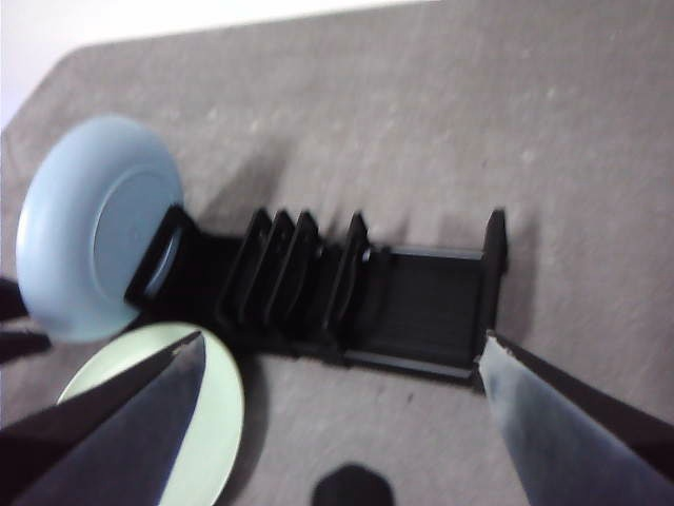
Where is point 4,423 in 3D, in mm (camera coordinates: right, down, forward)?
(-351, 177, 488)

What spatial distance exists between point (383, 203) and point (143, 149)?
0.745 feet

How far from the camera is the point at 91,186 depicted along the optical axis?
34.9 centimetres

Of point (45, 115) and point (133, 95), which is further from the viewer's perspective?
point (45, 115)

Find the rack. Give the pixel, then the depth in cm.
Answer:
(349, 306), 40.1 cm

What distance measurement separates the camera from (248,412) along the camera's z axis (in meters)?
0.41

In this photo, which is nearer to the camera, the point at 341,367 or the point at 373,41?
the point at 341,367

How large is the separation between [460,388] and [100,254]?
0.30m

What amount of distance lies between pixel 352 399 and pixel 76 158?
0.28 metres

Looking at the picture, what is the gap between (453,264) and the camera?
0.41 metres

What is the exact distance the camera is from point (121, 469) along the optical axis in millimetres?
89

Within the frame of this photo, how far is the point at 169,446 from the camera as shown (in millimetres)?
108

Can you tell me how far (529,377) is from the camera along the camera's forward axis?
0.11 meters

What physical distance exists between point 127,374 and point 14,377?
534 mm

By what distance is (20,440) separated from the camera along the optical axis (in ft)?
0.22

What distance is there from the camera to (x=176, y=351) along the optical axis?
11.2 centimetres

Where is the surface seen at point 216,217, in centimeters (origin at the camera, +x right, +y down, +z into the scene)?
(-14.9, -3.9, 54.7)

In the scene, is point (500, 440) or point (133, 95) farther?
point (133, 95)
